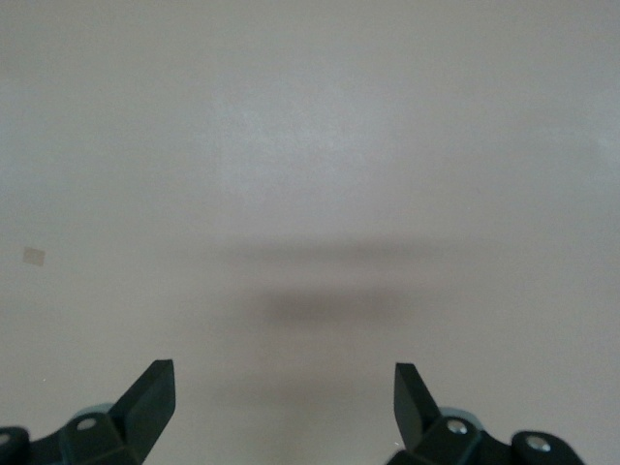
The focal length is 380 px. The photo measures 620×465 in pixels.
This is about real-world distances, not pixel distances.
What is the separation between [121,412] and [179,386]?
1.704ft

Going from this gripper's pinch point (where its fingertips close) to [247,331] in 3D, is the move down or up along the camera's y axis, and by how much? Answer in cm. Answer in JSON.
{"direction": "down", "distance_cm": 8.9}

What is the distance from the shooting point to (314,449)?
0.593m

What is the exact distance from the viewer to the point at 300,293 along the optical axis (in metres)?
0.562

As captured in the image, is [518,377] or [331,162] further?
[518,377]

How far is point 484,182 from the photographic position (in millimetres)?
545

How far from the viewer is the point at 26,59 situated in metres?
0.518

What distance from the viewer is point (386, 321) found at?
22.38 inches

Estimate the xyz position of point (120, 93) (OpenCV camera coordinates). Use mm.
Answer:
(-271, -198, 524)

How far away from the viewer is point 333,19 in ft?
1.693

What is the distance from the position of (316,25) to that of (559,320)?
1.860 feet

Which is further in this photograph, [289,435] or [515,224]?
[289,435]

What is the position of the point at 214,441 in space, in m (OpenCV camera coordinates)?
(-0.155, 0.328, 0.589)

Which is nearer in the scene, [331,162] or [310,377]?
[331,162]

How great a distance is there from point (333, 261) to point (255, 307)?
0.137m

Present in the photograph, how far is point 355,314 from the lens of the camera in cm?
56.7

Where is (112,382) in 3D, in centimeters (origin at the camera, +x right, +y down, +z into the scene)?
(-30.9, 22.9, 57.5)

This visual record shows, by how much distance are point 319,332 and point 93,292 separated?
0.345 m

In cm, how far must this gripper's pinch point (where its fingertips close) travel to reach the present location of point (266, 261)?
39.6

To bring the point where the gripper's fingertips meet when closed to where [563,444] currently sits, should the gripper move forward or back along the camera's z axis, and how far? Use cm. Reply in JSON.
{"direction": "back", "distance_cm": 6.9}

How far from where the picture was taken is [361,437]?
59.1 cm

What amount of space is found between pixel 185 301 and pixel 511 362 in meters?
0.509

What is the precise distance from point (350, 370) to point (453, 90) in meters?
0.441

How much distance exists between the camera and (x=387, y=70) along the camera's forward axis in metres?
0.525

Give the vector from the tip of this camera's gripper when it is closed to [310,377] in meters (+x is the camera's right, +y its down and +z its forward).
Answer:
(0.008, 0.162, 0.414)
